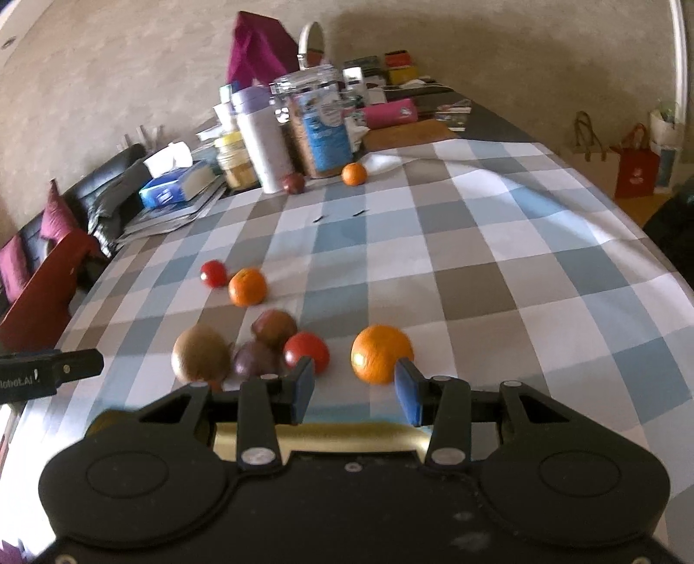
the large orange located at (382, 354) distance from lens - 21 cm.
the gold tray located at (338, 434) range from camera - 18 cm.
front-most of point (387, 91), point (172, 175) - Point (172, 175).
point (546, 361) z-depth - 21 cm.
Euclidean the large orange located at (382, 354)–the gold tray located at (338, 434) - 6 cm.
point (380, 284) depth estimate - 31 cm.
